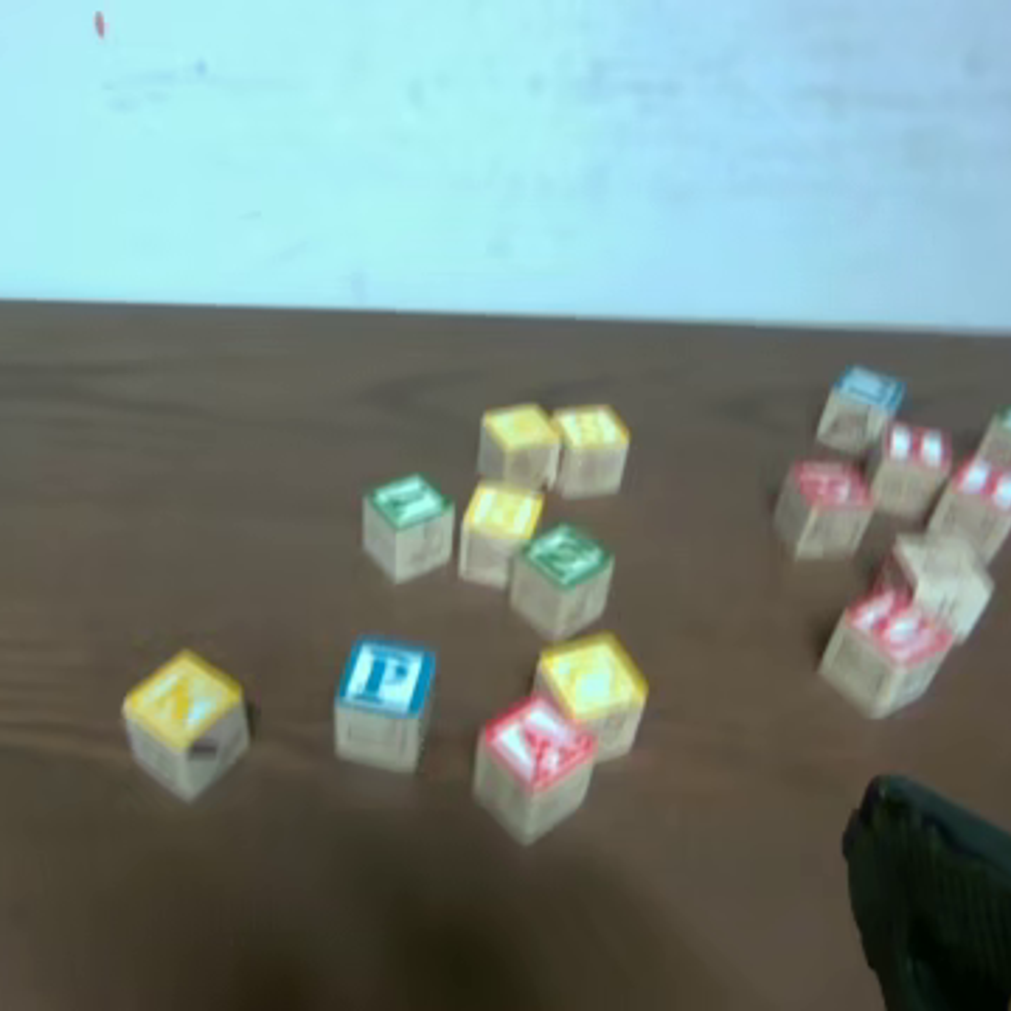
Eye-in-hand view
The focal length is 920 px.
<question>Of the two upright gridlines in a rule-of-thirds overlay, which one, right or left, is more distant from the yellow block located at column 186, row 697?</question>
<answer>right</answer>
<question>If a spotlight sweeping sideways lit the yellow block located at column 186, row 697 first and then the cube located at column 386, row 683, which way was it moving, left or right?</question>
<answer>right</answer>
